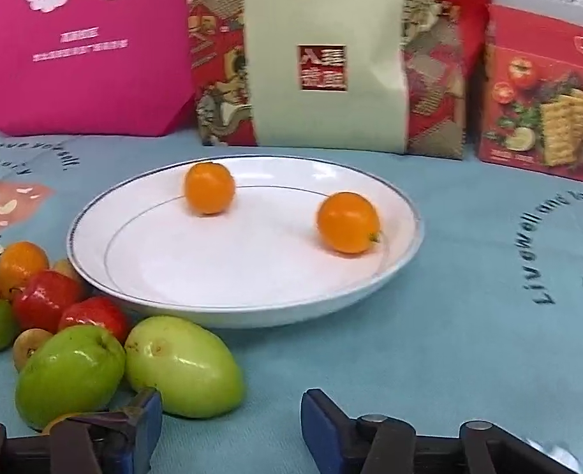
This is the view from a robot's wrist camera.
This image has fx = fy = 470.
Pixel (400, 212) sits 0.28 m from the camera.
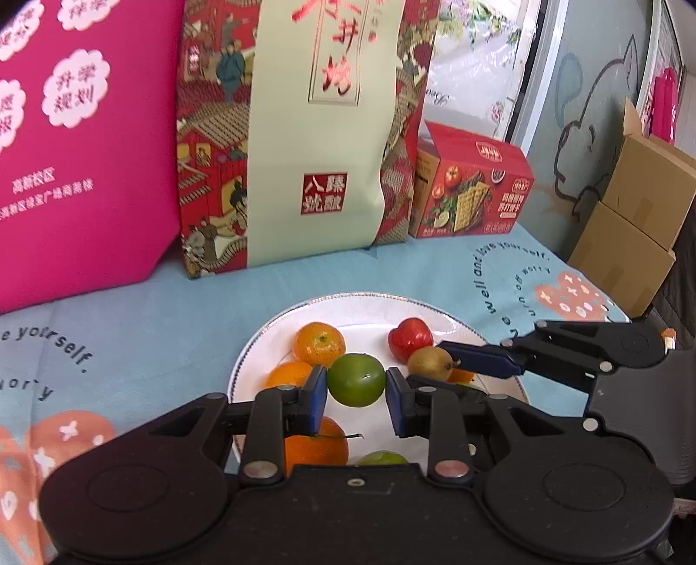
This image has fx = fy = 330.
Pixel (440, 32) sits 0.38 m from the camera.
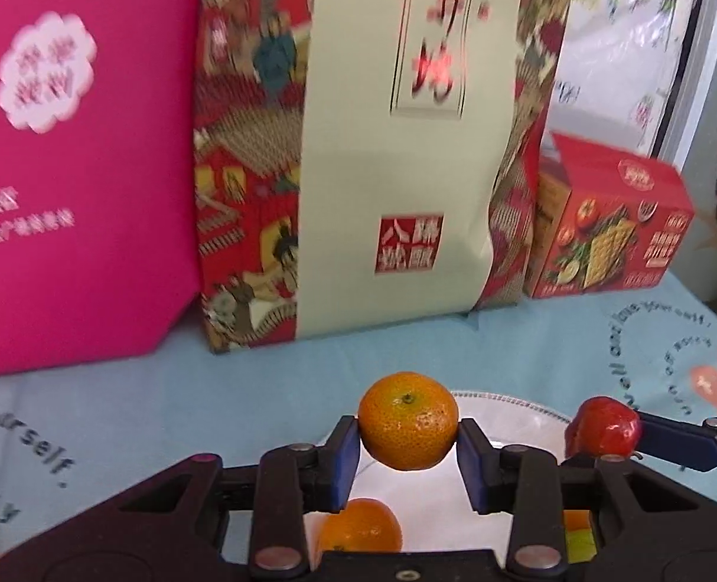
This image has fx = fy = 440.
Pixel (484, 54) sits 0.23 m from the camera.
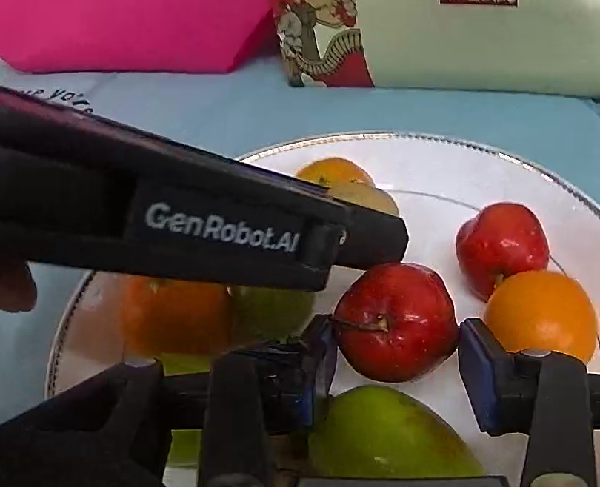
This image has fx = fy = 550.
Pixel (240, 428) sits 0.07 m from the camera.
